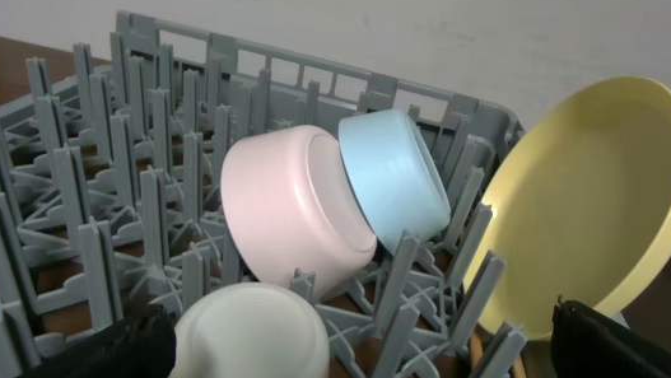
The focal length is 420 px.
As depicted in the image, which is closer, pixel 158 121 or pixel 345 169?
pixel 345 169

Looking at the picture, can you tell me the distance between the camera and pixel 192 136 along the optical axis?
0.952 feet

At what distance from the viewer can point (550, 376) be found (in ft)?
0.784

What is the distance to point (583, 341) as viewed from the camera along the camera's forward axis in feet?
0.265

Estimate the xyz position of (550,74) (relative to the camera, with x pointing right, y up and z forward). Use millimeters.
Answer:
(297, 158, 550)

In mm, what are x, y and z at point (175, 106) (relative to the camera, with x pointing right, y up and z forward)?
(-185, 96, 486)

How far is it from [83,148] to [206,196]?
13.8cm

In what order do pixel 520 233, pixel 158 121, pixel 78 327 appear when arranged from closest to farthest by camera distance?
pixel 78 327
pixel 520 233
pixel 158 121

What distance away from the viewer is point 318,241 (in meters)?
0.226

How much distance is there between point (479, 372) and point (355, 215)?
11.3cm

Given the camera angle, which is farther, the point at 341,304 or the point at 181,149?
the point at 181,149

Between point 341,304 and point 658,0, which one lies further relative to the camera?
point 658,0

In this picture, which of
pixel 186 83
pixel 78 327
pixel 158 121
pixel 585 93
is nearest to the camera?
pixel 78 327

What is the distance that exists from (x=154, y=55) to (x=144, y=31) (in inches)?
1.26

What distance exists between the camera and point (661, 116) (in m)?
0.212

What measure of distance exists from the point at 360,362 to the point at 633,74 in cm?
54.7

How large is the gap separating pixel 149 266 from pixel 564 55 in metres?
0.552

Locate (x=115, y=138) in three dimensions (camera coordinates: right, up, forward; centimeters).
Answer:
(-15.7, 3.6, 30.2)

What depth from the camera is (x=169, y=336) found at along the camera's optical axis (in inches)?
3.80

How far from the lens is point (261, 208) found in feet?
0.744

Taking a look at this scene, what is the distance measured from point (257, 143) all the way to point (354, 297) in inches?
5.12

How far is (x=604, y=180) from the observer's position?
0.255m

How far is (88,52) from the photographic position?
0.385m
